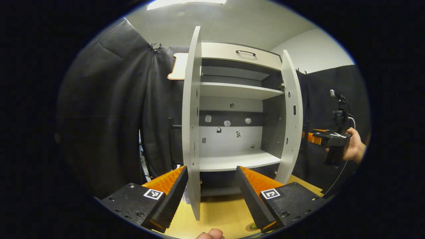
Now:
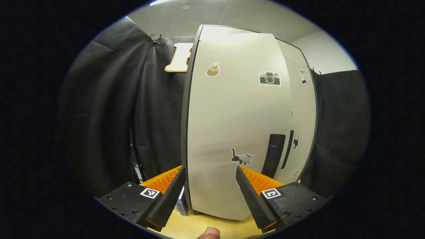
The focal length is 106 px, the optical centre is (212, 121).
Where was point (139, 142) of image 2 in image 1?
[147, 140]
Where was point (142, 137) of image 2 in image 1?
[149, 136]
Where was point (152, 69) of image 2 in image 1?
[155, 76]
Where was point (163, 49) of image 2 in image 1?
[164, 58]
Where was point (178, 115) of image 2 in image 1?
[180, 116]
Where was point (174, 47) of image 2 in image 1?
[174, 57]
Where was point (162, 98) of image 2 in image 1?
[166, 102]
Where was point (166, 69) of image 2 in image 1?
[168, 77]
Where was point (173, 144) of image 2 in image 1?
[177, 140]
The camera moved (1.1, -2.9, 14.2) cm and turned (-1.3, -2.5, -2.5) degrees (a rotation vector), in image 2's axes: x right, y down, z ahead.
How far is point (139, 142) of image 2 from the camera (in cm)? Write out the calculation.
Same point in image 1: (147, 140)
Lens distortion: too large to triangulate
Depth by eye ≈ 57.0 cm
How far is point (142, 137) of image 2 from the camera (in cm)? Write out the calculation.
Same point in image 1: (149, 136)
Lens distortion: too large to triangulate
Depth by eye ≈ 57.6 cm
